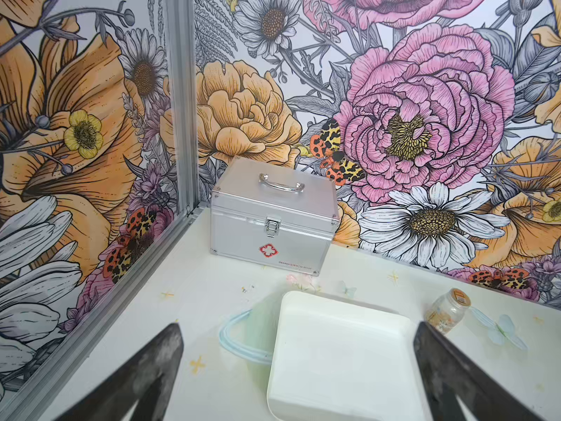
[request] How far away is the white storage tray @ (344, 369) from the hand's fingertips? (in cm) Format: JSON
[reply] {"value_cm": 38.7}
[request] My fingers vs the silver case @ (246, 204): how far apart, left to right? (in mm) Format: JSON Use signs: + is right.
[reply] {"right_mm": -106}
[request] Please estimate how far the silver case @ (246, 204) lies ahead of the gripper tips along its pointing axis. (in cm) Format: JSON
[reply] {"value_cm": 34.3}
